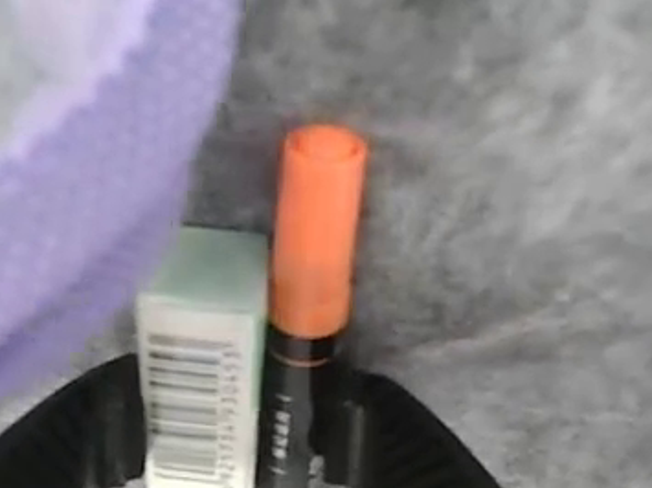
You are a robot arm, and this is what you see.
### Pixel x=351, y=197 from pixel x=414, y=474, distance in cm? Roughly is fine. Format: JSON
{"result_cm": 3}

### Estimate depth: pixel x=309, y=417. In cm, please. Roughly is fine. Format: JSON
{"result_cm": 12}

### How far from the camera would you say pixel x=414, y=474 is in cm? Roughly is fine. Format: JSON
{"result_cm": 10}

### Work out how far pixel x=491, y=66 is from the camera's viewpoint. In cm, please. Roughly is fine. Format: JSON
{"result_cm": 10}

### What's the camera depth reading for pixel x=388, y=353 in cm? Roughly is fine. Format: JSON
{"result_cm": 13}

